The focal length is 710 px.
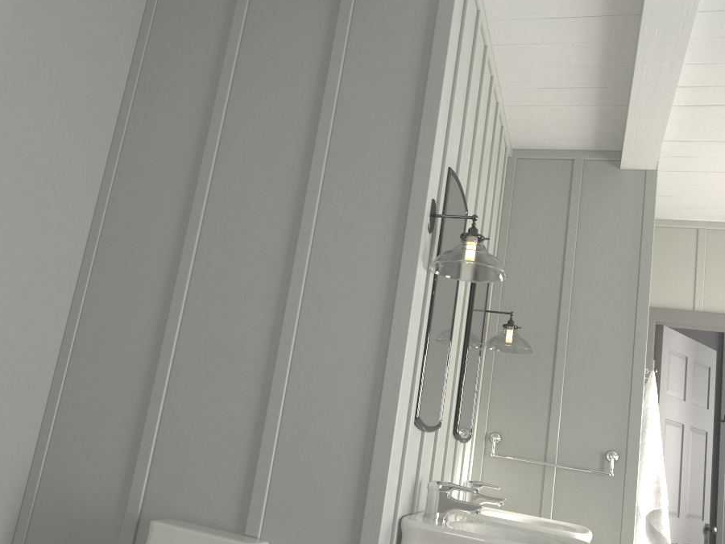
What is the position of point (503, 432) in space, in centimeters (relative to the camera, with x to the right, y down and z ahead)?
(71, 80, 361)

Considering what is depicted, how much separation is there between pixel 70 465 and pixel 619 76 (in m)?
2.65

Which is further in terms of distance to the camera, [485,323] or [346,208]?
[485,323]

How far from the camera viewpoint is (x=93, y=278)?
2.40 meters

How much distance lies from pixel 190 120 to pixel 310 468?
4.13 ft

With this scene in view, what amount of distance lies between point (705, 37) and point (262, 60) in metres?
1.68

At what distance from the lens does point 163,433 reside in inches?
85.6

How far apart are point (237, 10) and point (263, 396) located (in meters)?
1.37

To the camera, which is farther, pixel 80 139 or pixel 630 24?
pixel 630 24

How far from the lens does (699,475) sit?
4761 millimetres

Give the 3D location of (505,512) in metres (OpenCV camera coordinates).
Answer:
(0.64, 1.08, 3.24)

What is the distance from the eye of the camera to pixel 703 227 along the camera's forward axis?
458cm

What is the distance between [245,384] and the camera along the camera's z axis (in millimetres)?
2143

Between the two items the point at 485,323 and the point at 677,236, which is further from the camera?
the point at 677,236

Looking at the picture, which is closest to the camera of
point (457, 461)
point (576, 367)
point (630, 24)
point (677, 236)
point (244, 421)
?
point (244, 421)

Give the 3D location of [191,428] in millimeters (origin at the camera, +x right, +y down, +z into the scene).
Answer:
(-524, 478, 2152)

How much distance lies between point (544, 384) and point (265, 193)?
1976 millimetres

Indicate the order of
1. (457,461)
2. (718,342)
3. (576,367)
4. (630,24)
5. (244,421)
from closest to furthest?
(244,421)
(630,24)
(457,461)
(576,367)
(718,342)

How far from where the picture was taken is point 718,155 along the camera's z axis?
12.2ft

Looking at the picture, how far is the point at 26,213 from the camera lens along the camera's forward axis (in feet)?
7.10

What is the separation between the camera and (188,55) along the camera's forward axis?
2542 mm

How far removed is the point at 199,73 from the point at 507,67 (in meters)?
1.40

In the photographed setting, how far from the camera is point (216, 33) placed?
2.53 m
